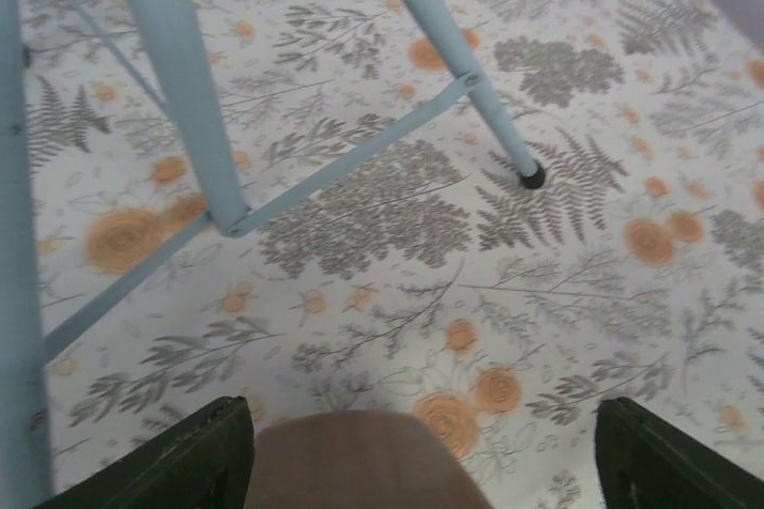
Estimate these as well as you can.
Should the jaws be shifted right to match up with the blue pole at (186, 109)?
No.
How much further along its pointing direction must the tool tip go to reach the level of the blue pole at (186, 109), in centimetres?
10.5 cm.
